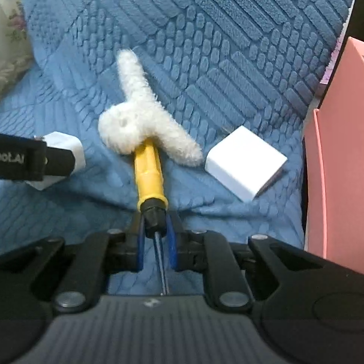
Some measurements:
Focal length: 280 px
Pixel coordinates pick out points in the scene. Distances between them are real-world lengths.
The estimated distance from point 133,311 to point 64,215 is 16.3 centimetres.
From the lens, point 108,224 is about 20.1 centimetres away.
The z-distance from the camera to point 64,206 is 20.2 centimetres.
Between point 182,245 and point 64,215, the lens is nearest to point 182,245.
